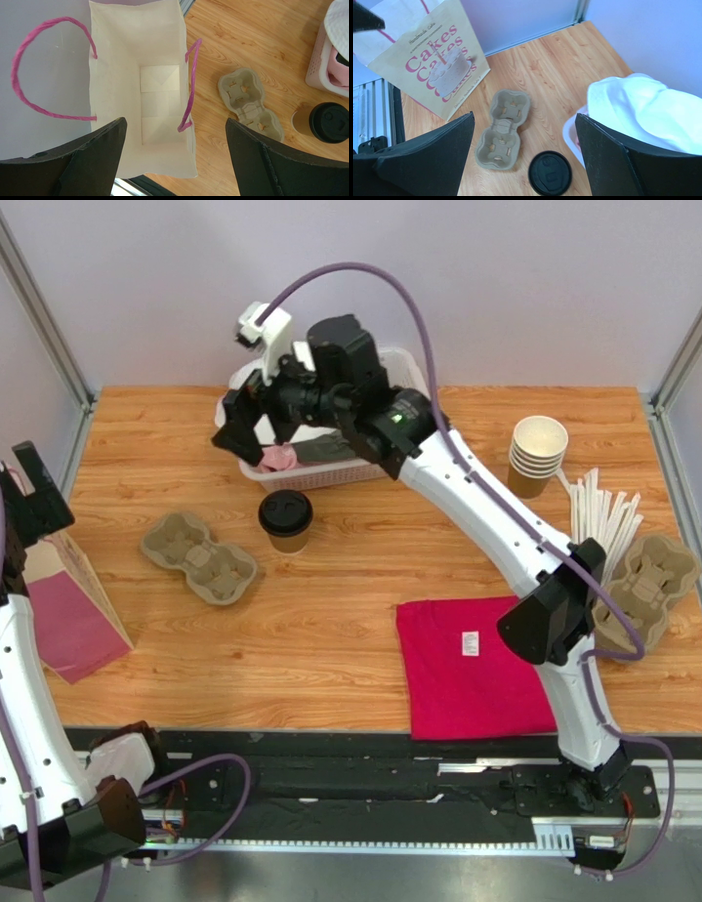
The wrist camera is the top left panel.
1. Tell me the sideways distance I'd have to cover to line up with the empty bag at pixel <159, 102>. In inches, please. Round it. Say it as you would aloud.
two inches to the left
2. From fingertips to the coffee at pixel <329, 122>, what's the distance in inches? Round it. Say it as you would aloud.
fifteen inches
3. How far must you still advance to be level with the empty bag at pixel <159, 102> in inches? Round it. Say it as you would aloud.
eight inches
